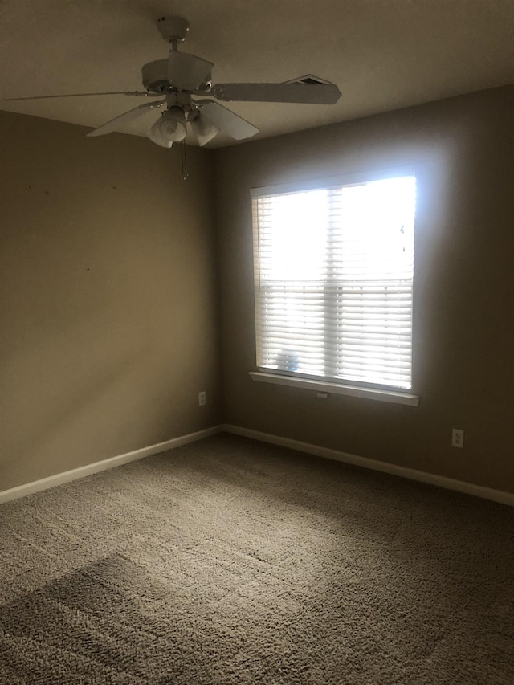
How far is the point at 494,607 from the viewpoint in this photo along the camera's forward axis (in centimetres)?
224

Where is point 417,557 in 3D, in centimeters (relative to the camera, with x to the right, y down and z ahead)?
(80, 107, 262)

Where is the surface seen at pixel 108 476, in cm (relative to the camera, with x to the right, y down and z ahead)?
(-107, 96, 378)

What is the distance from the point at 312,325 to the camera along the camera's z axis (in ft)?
13.2

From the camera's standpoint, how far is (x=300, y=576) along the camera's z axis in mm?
2498

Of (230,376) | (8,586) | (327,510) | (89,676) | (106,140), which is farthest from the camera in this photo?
(230,376)

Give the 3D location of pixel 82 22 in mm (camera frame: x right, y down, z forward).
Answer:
(-682, -1251, 2064)

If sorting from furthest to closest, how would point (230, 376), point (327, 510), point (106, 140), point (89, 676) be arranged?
point (230, 376) > point (106, 140) > point (327, 510) > point (89, 676)

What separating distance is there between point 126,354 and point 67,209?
3.66ft

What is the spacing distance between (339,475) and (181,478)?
3.61ft

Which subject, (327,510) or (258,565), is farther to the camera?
(327,510)

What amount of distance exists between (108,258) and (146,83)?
179cm

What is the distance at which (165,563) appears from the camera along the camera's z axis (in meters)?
2.64

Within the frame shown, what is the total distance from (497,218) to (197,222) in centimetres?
234

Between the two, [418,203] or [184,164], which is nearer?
[418,203]

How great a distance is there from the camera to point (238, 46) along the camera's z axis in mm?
2334

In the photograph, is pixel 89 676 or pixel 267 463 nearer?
pixel 89 676

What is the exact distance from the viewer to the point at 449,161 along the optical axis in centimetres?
318

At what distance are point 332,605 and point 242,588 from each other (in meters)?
0.42

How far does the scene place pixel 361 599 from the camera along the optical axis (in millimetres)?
2320

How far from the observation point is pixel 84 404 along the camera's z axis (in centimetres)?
378

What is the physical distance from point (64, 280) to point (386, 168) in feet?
7.46

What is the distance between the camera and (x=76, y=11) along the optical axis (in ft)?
6.50
